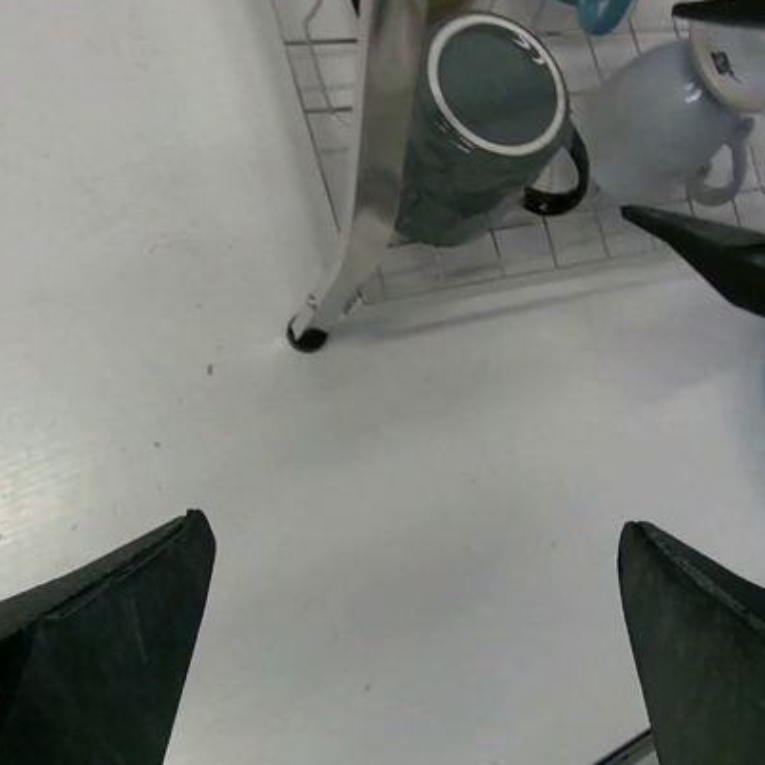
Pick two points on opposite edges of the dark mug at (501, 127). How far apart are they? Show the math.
Physical size ≈ 10.3 cm
Endpoints: (488, 227), (515, 26)
Apparent size = √((515 − 488)² + (227 − 26)²) = 203 px
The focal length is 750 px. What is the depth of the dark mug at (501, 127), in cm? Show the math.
Depth = focal length × physical size / apparent size = 750 × 10.3 / 203 = 38.1 cm
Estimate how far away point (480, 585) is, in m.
0.460
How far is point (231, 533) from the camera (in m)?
0.412
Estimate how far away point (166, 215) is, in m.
0.423
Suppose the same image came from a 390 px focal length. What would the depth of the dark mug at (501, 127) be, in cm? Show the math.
Depth = focal length × physical size / apparent size = 390 × 10.3 / 203 = 19.8 cm
